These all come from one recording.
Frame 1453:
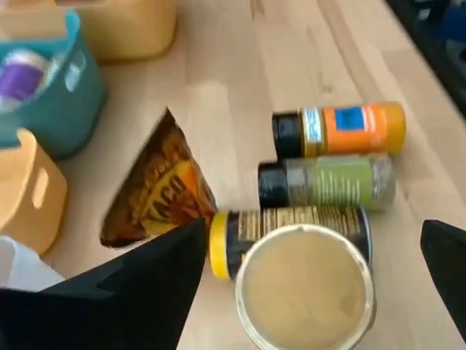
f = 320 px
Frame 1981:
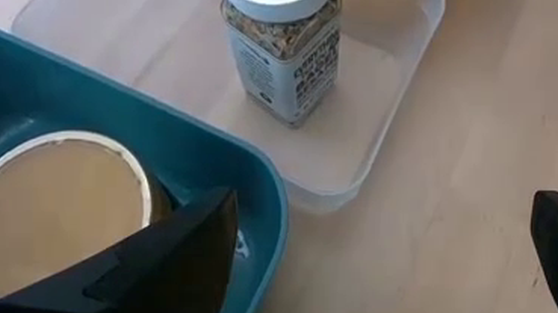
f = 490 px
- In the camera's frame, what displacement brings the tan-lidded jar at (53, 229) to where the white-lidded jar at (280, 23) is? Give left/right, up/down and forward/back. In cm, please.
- right 6.7 cm, up 7.5 cm and forward 5.0 cm
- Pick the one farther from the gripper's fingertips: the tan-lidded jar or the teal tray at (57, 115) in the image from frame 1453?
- the teal tray
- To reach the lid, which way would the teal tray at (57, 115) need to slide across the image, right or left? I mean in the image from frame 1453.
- right
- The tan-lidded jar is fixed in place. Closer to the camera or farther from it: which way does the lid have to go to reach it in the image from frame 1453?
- closer
